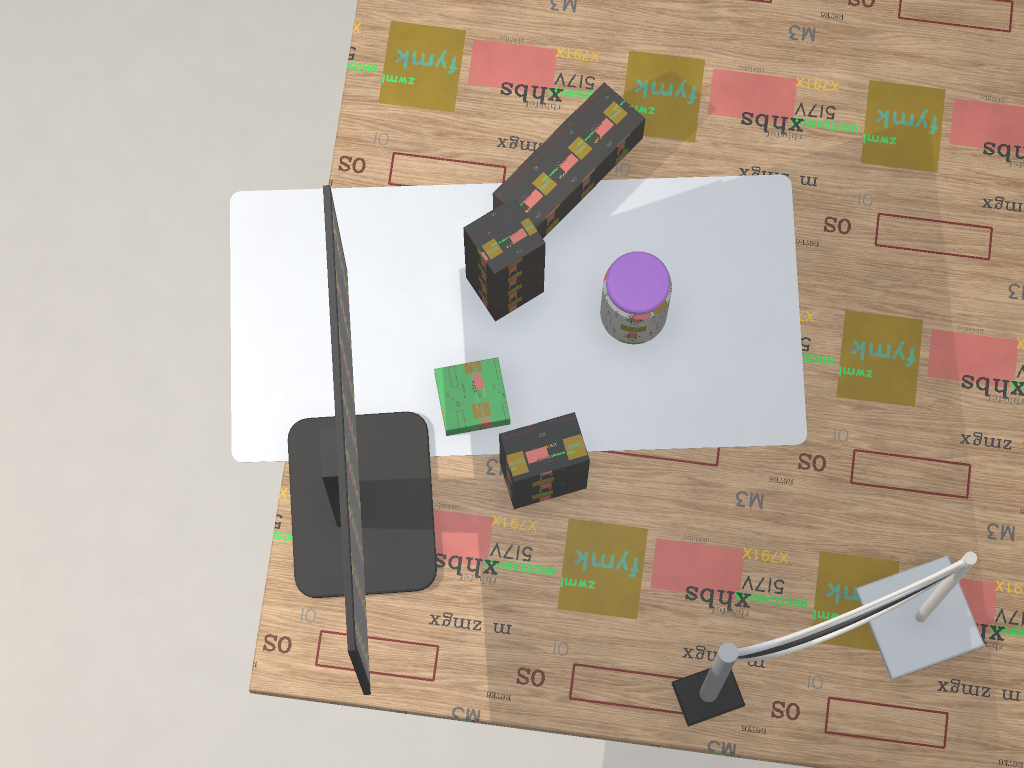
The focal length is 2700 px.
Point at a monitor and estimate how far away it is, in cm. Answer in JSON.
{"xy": [382, 487], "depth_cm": 324.0}
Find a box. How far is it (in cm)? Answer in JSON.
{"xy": [573, 159], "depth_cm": 328.2}
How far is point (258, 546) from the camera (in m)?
3.91
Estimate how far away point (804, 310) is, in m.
3.31
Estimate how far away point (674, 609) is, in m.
3.21
